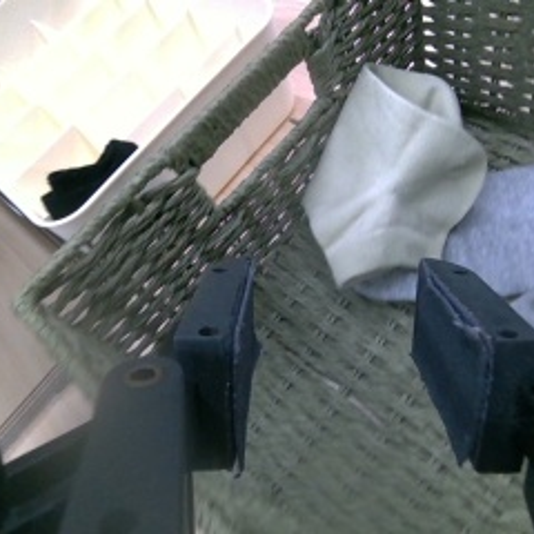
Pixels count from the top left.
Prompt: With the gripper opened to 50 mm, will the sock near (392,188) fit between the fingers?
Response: No.

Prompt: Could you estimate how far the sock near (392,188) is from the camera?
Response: Depth: 23.0 cm.

